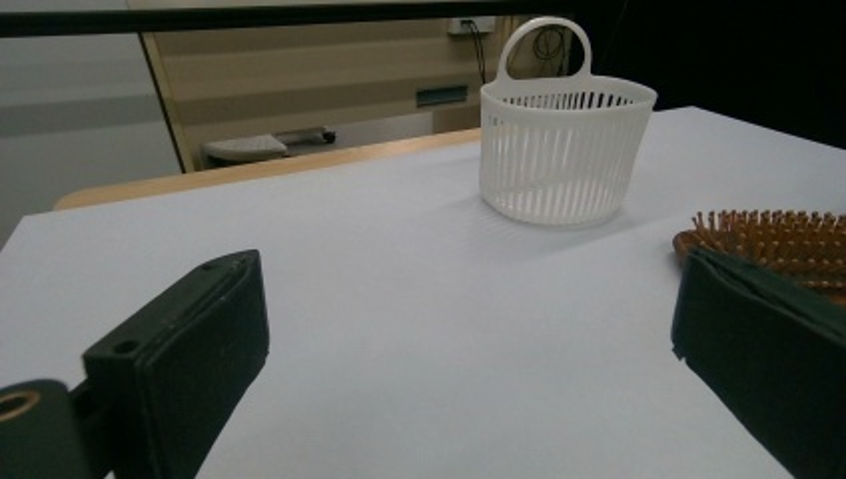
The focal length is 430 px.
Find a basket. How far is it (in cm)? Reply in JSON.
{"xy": [561, 124], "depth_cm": 29.1}
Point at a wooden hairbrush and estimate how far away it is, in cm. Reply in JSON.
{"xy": [791, 242], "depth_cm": 25.9}
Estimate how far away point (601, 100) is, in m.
0.389
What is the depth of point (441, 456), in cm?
18.2
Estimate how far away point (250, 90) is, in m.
1.330
